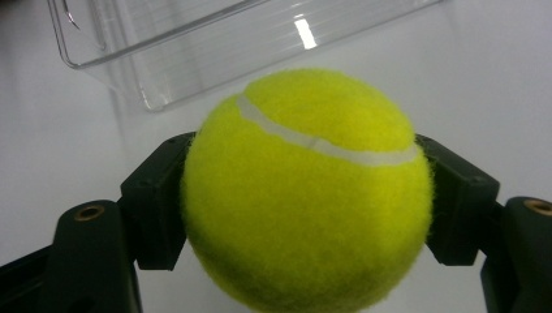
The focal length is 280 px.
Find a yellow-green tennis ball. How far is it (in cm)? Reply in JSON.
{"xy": [307, 179], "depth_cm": 6.3}
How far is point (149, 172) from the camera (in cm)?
7.6
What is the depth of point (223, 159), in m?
0.068
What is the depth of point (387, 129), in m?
0.069
